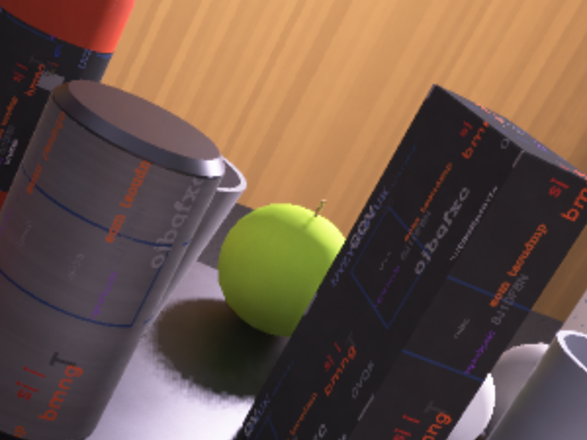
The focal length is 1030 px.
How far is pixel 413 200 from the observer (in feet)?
1.31

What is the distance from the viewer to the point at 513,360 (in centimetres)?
57.5

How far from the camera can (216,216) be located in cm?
43.8

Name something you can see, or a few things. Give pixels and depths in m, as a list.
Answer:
- box (411, 319): 0.368 m
- can (77, 263): 0.339 m

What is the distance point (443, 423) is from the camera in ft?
1.25

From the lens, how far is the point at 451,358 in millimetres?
372

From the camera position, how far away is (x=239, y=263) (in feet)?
1.81
